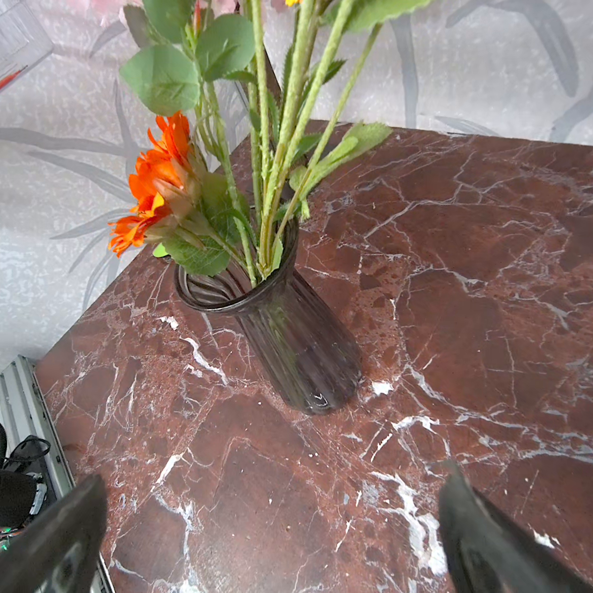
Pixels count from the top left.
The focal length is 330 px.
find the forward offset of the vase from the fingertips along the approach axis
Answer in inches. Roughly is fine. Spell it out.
six inches
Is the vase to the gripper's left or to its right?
right
